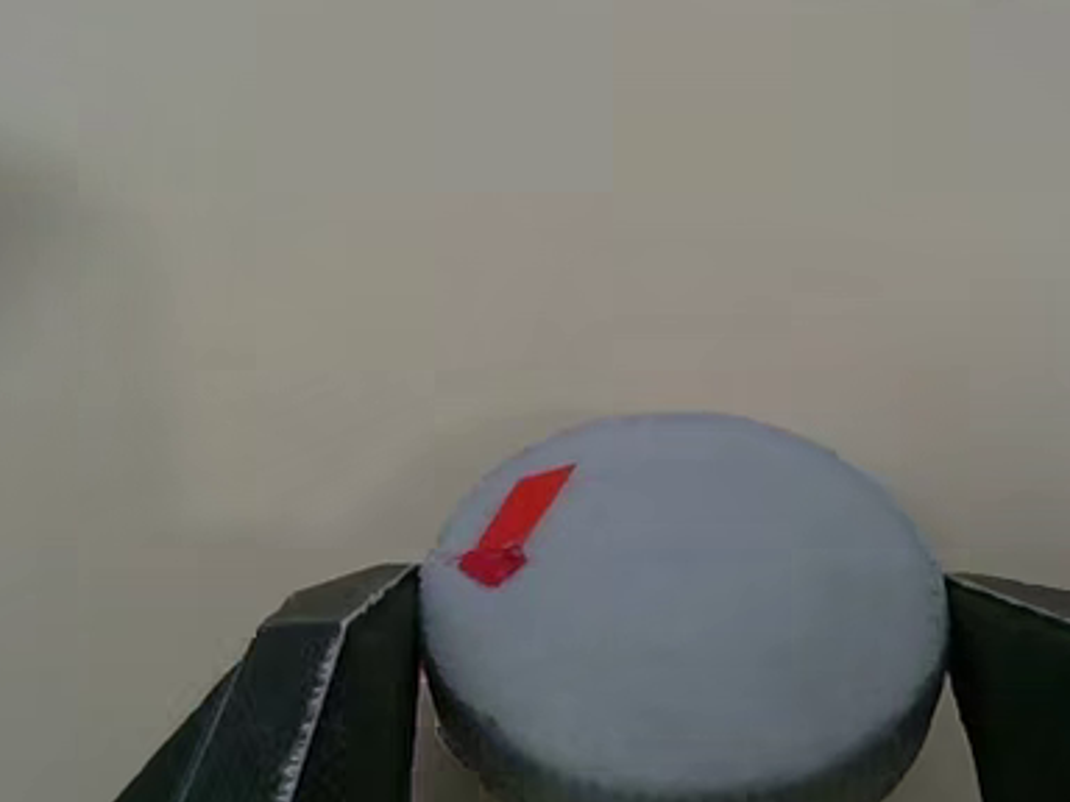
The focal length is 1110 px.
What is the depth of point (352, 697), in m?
0.075
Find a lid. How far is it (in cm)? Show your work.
Location: (686, 630)
Opposite edges: (424, 639), (946, 639)
Span in the image = 946 - 424 = 522 px
Actual span: about 4.3 cm
Depth = focal length * actual span / span in the image = 1110 * 4.3 / 522 = 9.1 cm
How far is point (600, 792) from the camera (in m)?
0.083
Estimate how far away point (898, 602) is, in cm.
9.2
